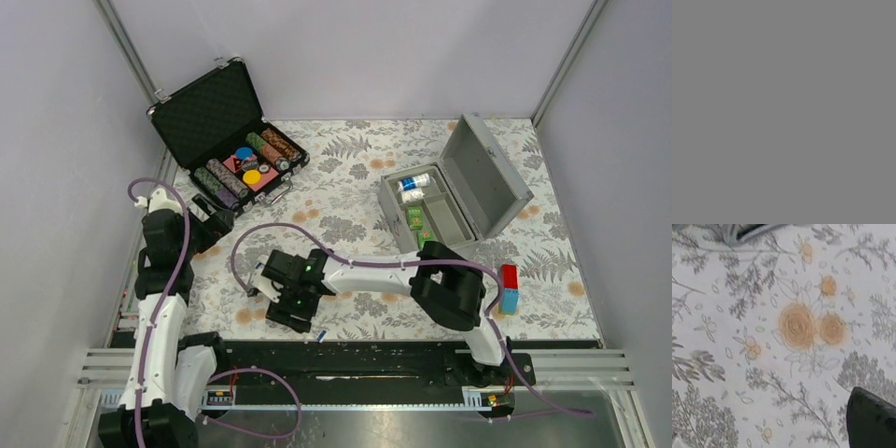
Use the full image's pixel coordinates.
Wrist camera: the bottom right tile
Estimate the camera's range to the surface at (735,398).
Its depth is about 0.347m.
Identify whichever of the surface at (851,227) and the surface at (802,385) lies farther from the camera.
That would be the surface at (851,227).
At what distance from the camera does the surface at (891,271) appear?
Around 0.488m.
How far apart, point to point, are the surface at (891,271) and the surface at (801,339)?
0.148m or so.
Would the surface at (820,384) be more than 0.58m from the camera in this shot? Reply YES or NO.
NO
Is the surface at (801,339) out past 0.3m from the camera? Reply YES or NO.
YES
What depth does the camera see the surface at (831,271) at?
About 0.432m from the camera.
